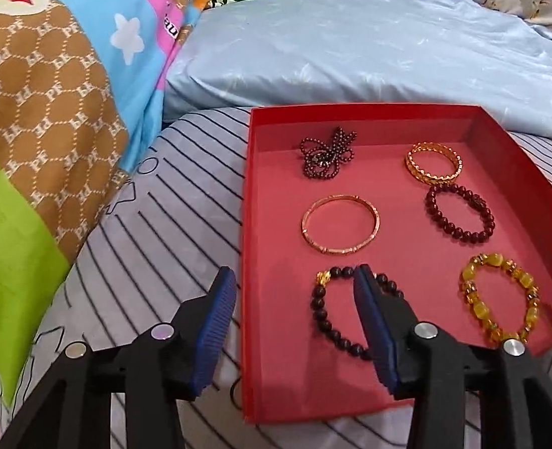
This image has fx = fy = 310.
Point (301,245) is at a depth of 22.1 cm.
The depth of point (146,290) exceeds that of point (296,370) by 3.9 cm.
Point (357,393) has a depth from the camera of 15.0 cm.
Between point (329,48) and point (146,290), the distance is 37.9 cm.
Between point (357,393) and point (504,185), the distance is 22.9 cm.
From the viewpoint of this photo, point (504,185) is 23.2 cm away.
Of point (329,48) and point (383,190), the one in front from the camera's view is point (383,190).
